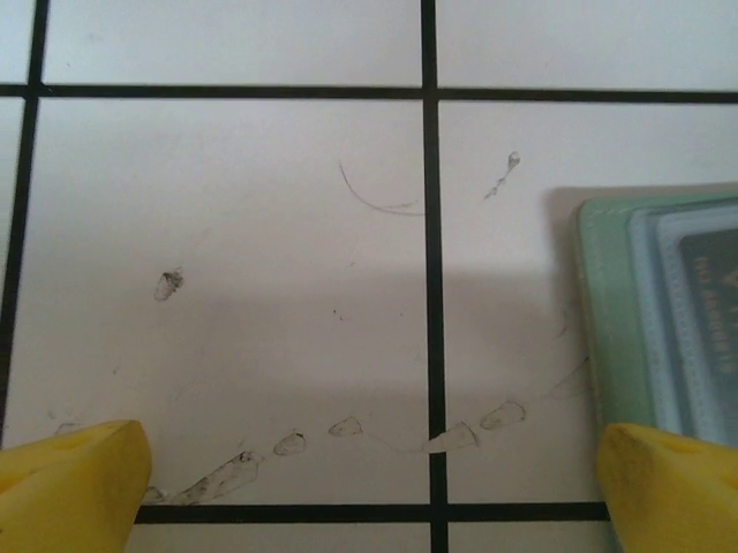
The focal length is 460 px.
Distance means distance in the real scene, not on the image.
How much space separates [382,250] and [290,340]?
3.0 cm

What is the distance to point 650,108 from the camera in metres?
0.115

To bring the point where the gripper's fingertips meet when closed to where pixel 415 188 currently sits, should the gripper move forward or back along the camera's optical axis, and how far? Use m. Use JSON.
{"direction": "forward", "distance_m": 0.018}

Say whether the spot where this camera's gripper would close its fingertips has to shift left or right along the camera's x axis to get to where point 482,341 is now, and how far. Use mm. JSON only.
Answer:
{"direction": "right", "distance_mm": 26}

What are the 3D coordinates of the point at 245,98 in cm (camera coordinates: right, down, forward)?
(-3.1, -4.5, 11.4)

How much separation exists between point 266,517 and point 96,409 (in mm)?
46

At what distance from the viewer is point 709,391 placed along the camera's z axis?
10.0 cm

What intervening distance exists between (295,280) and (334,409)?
31 mm

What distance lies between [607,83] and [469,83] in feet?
0.117

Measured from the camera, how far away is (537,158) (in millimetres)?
113

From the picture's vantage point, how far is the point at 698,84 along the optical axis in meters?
0.117

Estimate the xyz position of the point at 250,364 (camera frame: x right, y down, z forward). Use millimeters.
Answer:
(-27, 20, 105)

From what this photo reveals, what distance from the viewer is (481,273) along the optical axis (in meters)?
0.109

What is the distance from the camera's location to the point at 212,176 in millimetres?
111

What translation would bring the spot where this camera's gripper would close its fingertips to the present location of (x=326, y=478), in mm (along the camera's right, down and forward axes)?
(-10, 10, 8)

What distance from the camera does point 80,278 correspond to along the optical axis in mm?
107

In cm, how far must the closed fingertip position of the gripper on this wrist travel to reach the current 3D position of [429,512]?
2.3

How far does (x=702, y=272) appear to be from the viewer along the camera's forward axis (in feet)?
0.338

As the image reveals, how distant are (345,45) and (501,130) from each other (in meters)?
0.045

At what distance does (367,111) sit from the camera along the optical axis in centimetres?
11.4

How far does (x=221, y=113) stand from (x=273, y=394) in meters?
0.070

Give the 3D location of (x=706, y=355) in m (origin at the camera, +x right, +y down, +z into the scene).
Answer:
(0.075, 0.017, 0.100)
